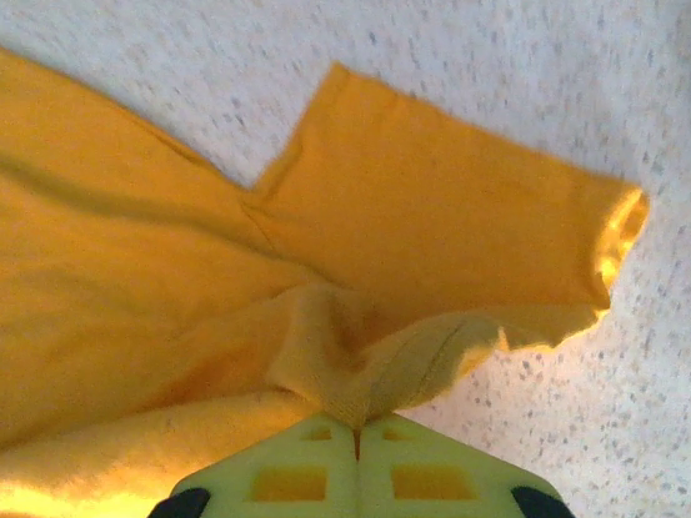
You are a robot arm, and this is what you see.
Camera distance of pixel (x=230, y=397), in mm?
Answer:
219 mm
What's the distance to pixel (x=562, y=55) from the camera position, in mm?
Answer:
230 mm
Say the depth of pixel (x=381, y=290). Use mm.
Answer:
233 mm
